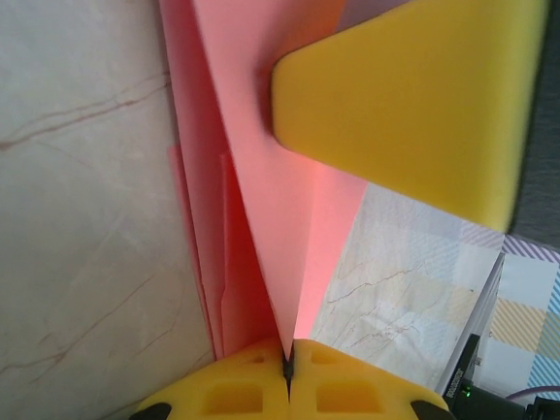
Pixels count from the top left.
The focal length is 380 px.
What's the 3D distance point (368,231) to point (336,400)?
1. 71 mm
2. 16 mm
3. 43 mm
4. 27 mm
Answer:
1.
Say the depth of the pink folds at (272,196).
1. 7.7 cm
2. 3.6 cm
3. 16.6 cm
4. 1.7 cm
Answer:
1.
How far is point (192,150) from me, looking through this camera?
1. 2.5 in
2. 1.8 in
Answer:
1.
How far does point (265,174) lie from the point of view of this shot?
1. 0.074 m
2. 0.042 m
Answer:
1.
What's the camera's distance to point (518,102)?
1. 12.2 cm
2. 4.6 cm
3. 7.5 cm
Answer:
2.
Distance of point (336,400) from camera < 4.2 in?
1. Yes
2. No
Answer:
1.
